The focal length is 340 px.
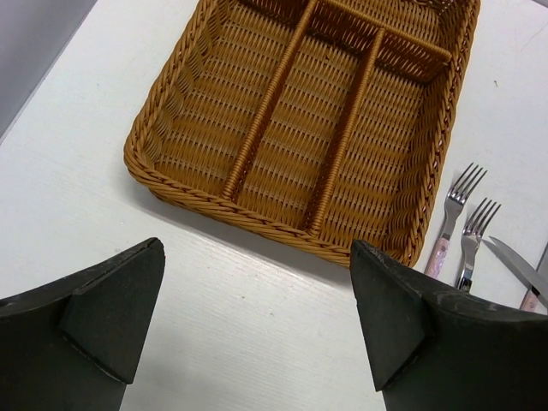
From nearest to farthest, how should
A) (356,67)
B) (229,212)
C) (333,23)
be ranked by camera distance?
1. (229,212)
2. (333,23)
3. (356,67)

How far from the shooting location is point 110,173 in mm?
351

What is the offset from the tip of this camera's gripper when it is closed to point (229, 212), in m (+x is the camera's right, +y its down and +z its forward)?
(-0.028, -0.013, 0.150)

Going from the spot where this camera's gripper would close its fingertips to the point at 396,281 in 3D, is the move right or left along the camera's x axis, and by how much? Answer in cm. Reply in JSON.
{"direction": "right", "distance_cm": 4.2}

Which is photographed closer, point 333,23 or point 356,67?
point 333,23

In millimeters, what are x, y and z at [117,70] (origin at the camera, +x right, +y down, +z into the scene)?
(-169, -156, 375)

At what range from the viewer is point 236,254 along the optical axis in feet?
1.158

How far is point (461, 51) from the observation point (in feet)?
1.256

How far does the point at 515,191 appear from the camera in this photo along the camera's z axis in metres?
0.422

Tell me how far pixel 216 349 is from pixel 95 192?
202 mm

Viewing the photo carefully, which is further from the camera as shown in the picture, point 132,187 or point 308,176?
point 308,176

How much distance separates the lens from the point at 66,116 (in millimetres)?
356

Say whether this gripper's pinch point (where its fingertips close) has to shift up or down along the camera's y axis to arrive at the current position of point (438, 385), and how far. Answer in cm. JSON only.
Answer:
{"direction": "down", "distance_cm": 2.2}

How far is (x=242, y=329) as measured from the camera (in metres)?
0.338

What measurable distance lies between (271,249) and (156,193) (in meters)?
0.133

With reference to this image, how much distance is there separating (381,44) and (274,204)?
0.748ft

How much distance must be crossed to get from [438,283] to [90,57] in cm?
41.9

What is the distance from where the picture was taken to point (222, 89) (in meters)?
0.383

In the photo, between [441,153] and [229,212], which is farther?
[441,153]

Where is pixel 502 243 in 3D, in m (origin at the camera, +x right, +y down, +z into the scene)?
(0.284, 0.042, 0.403)

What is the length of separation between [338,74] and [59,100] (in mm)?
319

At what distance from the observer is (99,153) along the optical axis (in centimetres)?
35.3

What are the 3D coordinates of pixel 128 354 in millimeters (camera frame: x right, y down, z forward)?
(-47, 49, 113)

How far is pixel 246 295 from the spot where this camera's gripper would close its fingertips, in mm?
210

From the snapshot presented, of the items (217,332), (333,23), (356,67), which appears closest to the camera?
(217,332)

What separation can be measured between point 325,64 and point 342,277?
256mm

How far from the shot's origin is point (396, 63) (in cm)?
40.9
